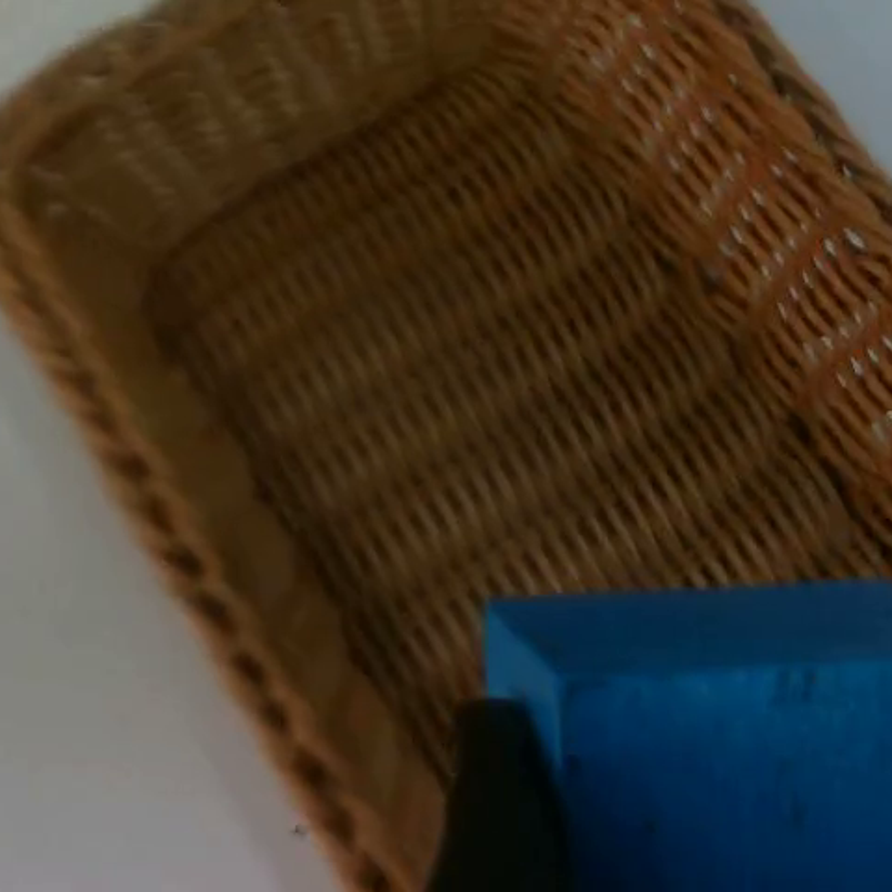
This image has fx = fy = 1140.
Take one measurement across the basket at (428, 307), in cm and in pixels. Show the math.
True size ≈ 19.0 cm
Edges: (140, 531), (838, 115)
Size in pixels = √((838 − 140)² + (531 − 115)²) = 813 px
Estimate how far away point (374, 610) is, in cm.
28.2
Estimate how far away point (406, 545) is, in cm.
28.7
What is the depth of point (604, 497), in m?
0.289
